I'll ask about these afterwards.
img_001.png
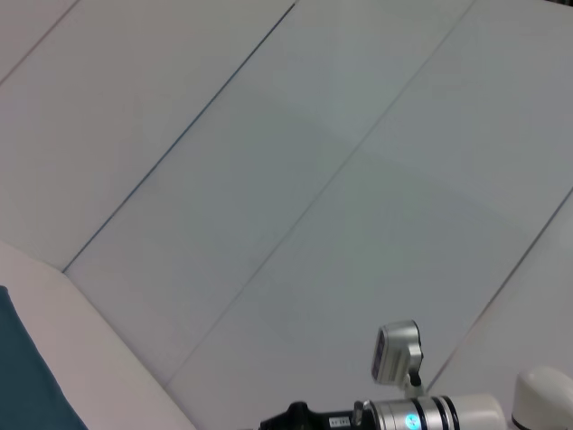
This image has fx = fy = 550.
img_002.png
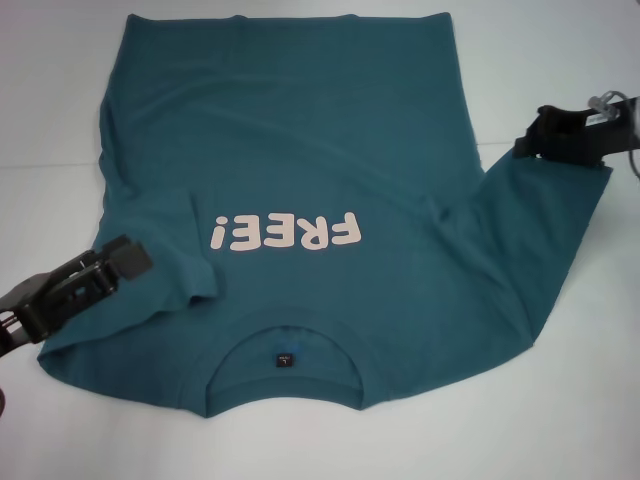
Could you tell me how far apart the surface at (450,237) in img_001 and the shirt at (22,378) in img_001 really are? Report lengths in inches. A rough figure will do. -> 27
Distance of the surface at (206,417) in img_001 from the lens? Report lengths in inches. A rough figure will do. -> 38
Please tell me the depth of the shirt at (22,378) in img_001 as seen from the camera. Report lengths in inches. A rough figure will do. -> 25
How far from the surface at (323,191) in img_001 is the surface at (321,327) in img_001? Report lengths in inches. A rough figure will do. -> 11
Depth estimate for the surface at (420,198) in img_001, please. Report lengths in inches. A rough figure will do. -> 39
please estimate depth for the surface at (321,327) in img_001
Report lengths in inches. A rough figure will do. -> 38
